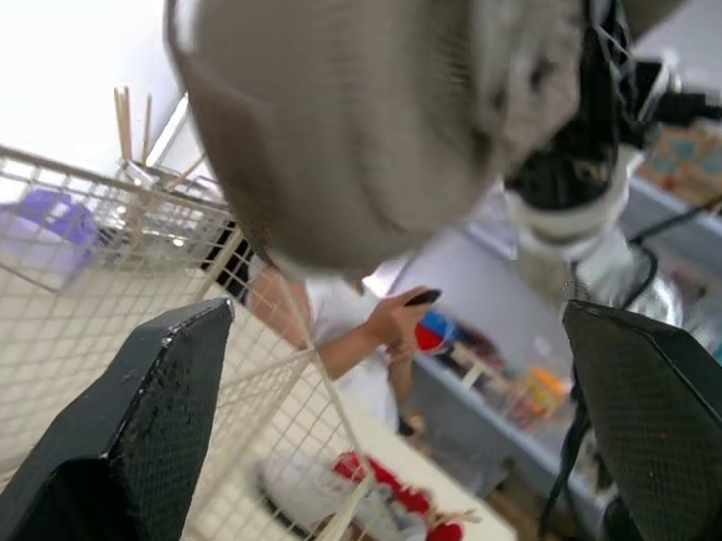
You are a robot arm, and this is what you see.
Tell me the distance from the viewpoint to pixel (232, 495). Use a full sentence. The depth of pixel (232, 495) is 16.5 inches.
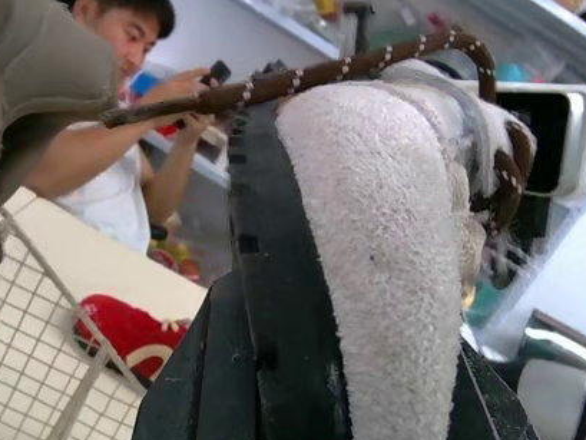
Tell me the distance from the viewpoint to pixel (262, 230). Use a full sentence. The depth of pixel (262, 230) is 2.8 inches.
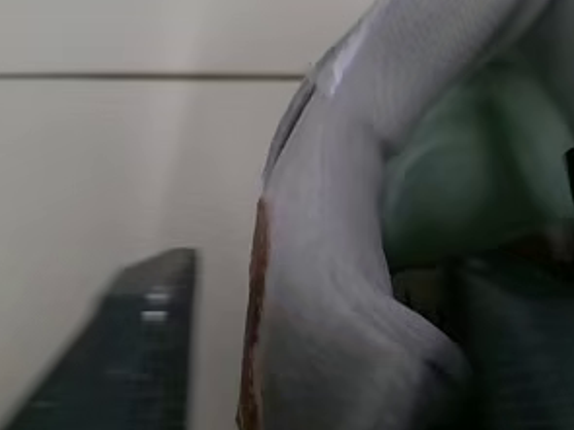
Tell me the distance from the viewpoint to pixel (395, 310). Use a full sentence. The depth of pixel (395, 310) is 2.9 inches.
